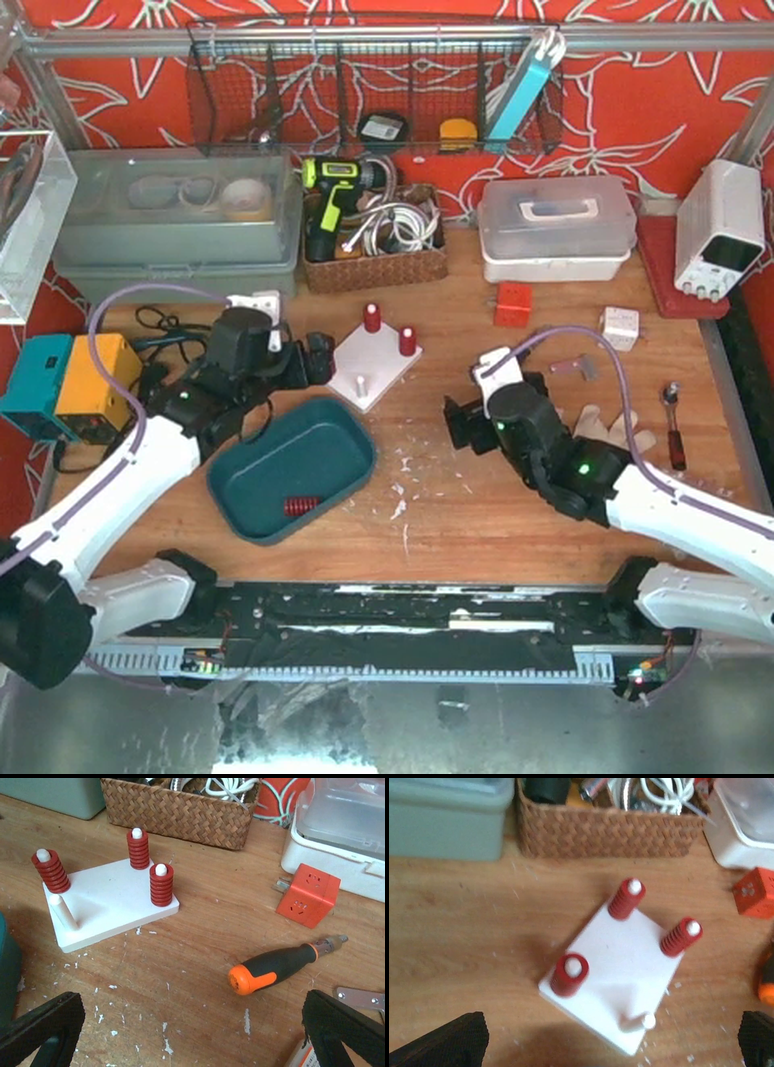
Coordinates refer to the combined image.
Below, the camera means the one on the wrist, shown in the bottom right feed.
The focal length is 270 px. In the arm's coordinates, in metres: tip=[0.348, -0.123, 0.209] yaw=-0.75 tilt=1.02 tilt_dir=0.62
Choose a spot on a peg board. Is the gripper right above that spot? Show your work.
Peg board: pixel (619, 962)
Where the gripper would land: (551, 1064)
Gap right in the picture ≈ 0.065 m
Gap up in the picture ≈ 0.108 m
Picture right, in the arm's axes = (cos(yaw), sin(yaw)) = (cos(-0.75), sin(-0.75)) = (0.732, -0.682)
Picture up, in the arm's axes = (-sin(yaw), cos(yaw)) = (0.682, 0.732)
Move = gap right × picture right + gap up × picture up = 0.065 × (0.732, -0.682) + 0.108 × (0.682, 0.732) = (0.121, 0.035) m
New position = tip + move = (0.348, -0.123) + (0.121, 0.035) = (0.469, -0.088) m
Distance to move = √(0.121² + 0.035²) = 0.126 m
Lined up (within 0.02 m)? 0.126 ≥ 0.02, so no
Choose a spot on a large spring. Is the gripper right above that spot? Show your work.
Large spring: pixel (570, 974)
Where the gripper would land: (551, 1064)
Gap right in the picture ≈ 0.001 m
Gap up in the picture ≈ 0.065 m
Picture right, in the arm's axes = (cos(yaw), sin(yaw)) = (cos(-0.75), sin(-0.75)) = (0.732, -0.682)
Picture up, in the arm's axes = (-sin(yaw), cos(yaw)) = (0.682, 0.732)
Move = gap right × picture right + gap up × picture up = 0.001 × (0.732, -0.682) + 0.065 × (0.682, 0.732) = (0.045, 0.047) m
New position = tip + move = (0.348, -0.123) + (0.045, 0.047) = (0.393, -0.076) m
Distance to move = √(0.045² + 0.047²) = 0.065 m
Lined up (within 0.02 m)? 0.065 ≥ 0.02, so no
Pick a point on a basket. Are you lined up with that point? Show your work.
Basket: pixel (606, 830)
Where the gripper would land: (551, 1064)
Gap right in the picture ≈ 0.031 m
Gap up in the picture ≈ 0.264 m
Picture right, in the arm's axes = (cos(yaw), sin(yaw)) = (cos(-0.75), sin(-0.75)) = (0.732, -0.682)
Picture up, in the arm's axes = (-sin(yaw), cos(yaw)) = (0.682, 0.732)
Move = gap right × picture right + gap up × picture up = 0.031 × (0.732, -0.682) + 0.264 × (0.682, 0.732) = (0.203, 0.172) m
New position = tip + move = (0.348, -0.123) + (0.203, 0.172) = (0.551, 0.049) m
Distance to move = √(0.203² + 0.172²) = 0.266 m
Lined up (within 0.02 m)? 0.266 ≥ 0.02, so no
